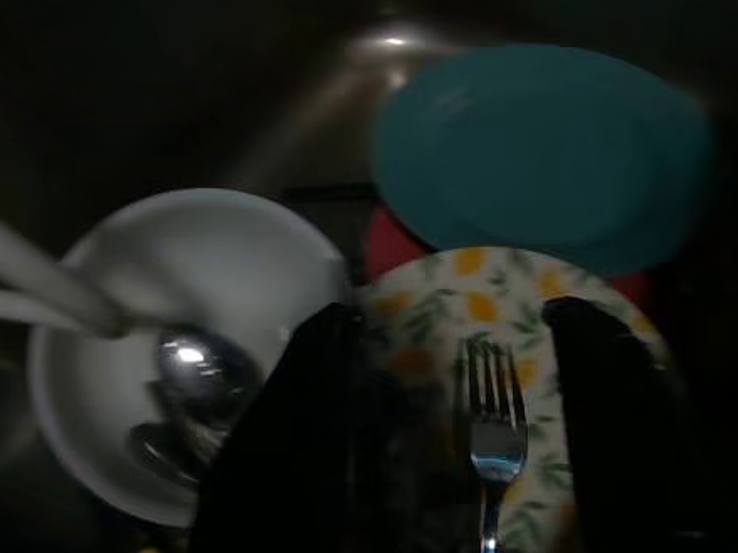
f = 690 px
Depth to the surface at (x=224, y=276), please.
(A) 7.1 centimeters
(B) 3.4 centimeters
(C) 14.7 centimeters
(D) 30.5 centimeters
(D)

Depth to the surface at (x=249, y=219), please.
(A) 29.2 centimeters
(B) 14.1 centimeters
(A)

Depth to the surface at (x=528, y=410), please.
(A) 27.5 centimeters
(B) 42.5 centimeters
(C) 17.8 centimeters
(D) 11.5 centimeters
(A)

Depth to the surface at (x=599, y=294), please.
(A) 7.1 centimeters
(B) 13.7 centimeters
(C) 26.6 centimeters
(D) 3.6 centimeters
(C)

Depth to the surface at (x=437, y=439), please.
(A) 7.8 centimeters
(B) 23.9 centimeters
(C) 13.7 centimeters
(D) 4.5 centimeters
(B)

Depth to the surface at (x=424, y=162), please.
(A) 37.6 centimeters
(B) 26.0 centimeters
(A)

